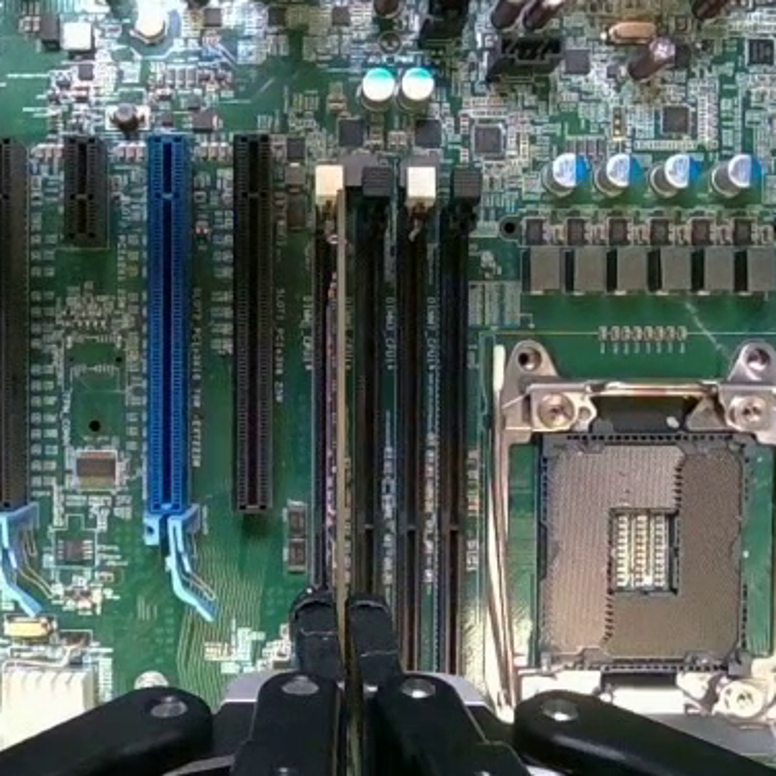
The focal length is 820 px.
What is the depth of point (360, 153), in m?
0.20
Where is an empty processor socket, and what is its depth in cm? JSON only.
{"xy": [644, 533], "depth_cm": 19.8}
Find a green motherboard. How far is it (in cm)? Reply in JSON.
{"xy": [87, 376], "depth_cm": 20.3}
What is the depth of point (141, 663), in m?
0.20
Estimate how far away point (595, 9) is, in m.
0.20
